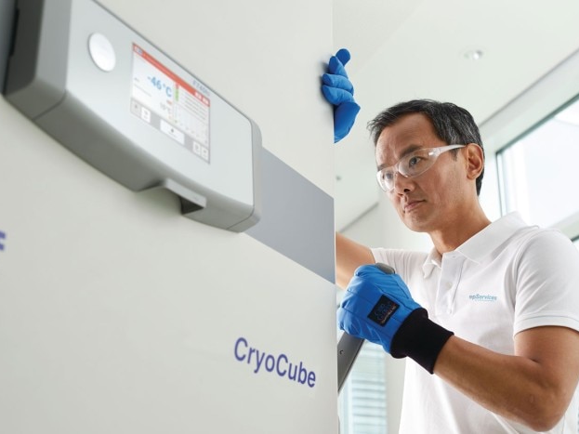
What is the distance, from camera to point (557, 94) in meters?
3.91

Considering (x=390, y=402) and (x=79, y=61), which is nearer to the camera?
(x=79, y=61)

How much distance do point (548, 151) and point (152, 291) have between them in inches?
150

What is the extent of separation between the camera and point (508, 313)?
59.1 inches

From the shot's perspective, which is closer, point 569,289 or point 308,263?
point 308,263

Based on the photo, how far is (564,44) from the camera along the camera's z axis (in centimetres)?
370

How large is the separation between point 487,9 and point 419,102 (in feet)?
6.15

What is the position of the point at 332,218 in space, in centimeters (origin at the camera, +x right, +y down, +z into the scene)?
(8, 0, 123)

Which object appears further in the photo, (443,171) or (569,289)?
(443,171)

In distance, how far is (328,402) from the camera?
3.59 ft

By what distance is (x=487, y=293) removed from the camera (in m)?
1.56

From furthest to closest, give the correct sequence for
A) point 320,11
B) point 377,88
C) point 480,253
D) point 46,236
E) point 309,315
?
1. point 377,88
2. point 480,253
3. point 320,11
4. point 309,315
5. point 46,236

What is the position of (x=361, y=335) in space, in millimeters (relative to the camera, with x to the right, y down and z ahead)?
(146, 240, 1396)

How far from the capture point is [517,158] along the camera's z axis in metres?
4.44

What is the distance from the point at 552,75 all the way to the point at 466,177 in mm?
2459

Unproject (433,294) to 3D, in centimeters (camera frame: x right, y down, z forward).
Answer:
(37, 20, 175)

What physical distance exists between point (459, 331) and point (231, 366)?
816mm

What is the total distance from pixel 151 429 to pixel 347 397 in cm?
488

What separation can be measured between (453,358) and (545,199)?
3.05m

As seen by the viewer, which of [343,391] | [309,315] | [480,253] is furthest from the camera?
[343,391]

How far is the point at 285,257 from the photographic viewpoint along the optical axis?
3.50 ft

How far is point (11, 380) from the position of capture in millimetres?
611

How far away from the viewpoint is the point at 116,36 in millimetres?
748
